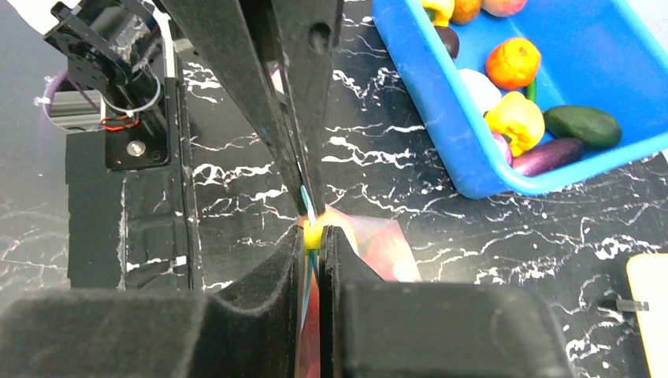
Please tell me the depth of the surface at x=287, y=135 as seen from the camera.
approximately 0.133 metres
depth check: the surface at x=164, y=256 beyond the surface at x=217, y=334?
yes
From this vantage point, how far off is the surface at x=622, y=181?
approximately 0.503 metres
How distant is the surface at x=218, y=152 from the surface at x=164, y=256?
approximately 0.136 metres
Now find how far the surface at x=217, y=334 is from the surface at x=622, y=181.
approximately 0.641 metres
